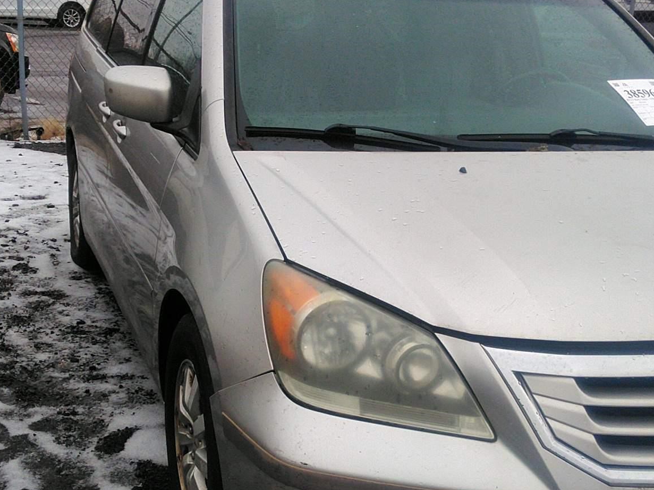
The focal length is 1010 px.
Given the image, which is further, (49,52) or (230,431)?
(49,52)

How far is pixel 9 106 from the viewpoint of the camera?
39.0 feet

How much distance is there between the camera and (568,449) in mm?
2065

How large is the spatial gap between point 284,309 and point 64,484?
139 cm

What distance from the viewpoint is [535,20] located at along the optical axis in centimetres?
355

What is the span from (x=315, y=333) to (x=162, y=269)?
3.06ft

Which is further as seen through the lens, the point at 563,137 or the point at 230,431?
the point at 563,137

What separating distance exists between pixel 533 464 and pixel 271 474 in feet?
1.81

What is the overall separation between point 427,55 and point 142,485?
166 cm

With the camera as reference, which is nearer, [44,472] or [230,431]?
[230,431]

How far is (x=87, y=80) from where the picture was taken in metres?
4.70

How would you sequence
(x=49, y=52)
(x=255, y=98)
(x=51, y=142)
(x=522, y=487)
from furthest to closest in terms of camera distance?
(x=49, y=52)
(x=51, y=142)
(x=255, y=98)
(x=522, y=487)

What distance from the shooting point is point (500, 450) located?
2.06 meters

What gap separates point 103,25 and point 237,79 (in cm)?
209

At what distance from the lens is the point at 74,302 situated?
5004 mm

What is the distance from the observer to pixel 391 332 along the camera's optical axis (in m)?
2.16

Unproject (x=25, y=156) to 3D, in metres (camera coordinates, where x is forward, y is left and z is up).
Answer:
(8.75, 2.61, 0.76)

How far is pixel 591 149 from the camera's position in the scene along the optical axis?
303 centimetres

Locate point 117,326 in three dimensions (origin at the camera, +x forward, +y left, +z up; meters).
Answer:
(4.71, 0.98, -0.38)

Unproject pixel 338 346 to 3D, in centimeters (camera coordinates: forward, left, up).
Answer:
(217, -2, -22)

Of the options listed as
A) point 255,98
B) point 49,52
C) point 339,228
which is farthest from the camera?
point 49,52

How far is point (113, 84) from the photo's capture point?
9.96 ft

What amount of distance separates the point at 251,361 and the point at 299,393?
0.53ft
